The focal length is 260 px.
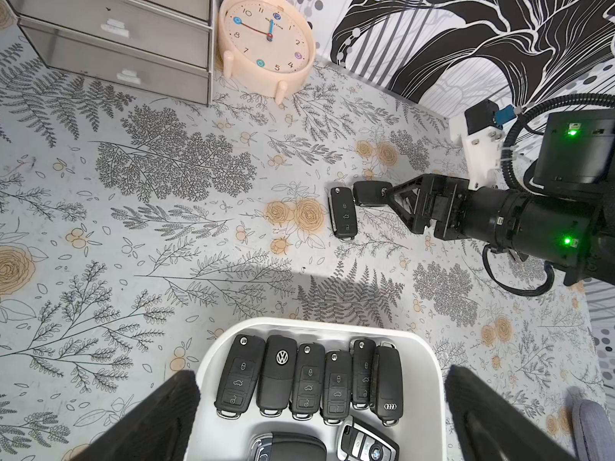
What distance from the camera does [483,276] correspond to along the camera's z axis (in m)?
0.426

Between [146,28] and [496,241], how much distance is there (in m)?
0.386

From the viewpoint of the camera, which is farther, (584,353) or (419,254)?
(584,353)

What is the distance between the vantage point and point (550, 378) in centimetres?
42.6

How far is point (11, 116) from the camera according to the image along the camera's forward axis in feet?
0.829

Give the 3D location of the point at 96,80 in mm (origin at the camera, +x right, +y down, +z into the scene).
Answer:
(-223, -149, 286)

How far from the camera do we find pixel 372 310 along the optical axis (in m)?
0.338

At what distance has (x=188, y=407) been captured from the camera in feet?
0.301

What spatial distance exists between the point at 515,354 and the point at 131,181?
588 mm

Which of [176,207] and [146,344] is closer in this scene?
[146,344]

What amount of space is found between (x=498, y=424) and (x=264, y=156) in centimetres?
32.0

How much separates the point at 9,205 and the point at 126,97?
14.2 centimetres

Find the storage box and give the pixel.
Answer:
[323, 321]

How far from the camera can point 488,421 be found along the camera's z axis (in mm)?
62

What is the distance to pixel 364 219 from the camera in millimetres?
367

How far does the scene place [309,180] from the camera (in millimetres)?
350

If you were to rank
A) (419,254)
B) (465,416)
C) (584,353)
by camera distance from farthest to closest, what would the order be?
(584,353) > (419,254) > (465,416)

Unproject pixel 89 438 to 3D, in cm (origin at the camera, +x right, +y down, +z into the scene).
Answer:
(-17.7, 16.0, 21.9)
